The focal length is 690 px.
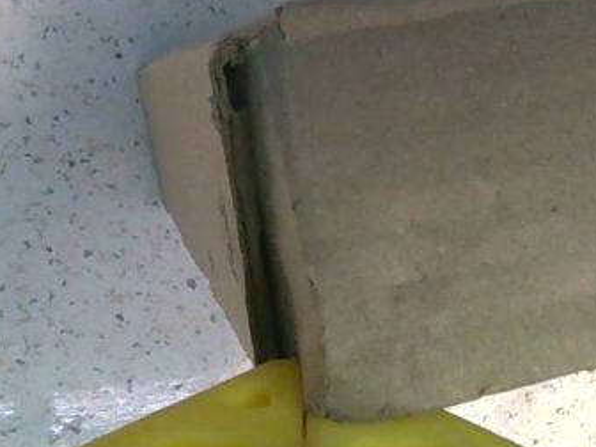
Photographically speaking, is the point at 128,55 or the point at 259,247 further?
the point at 128,55

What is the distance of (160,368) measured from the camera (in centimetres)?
26.2

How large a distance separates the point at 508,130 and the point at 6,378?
21.5 centimetres

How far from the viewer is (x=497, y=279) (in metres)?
0.087

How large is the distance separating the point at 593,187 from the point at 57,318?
20.2cm

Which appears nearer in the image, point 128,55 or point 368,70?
point 368,70

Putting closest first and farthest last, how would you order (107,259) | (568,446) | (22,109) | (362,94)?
1. (362,94)
2. (22,109)
3. (107,259)
4. (568,446)

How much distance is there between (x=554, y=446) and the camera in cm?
32.5

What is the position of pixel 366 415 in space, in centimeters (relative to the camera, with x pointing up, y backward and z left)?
(-2.1, -7.8, -0.7)

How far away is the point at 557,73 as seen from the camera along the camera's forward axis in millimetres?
89

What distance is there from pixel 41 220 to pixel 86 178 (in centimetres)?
2.1

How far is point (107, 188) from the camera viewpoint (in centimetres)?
24.0

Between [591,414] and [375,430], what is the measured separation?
0.290 meters

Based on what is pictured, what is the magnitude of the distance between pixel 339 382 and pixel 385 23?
0.042 meters

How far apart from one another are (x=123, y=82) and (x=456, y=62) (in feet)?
0.557

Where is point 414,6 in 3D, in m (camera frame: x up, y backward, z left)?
(0.027, -0.084, -0.015)

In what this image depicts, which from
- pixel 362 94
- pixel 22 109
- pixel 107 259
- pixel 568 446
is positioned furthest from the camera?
pixel 568 446

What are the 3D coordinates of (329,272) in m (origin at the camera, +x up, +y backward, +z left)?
(-0.005, -0.080, -0.004)

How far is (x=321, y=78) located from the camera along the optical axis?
0.261ft

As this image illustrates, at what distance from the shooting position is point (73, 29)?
22.3cm

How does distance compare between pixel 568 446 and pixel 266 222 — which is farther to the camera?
pixel 568 446

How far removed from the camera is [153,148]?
0.757 feet

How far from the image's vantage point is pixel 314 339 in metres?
0.083
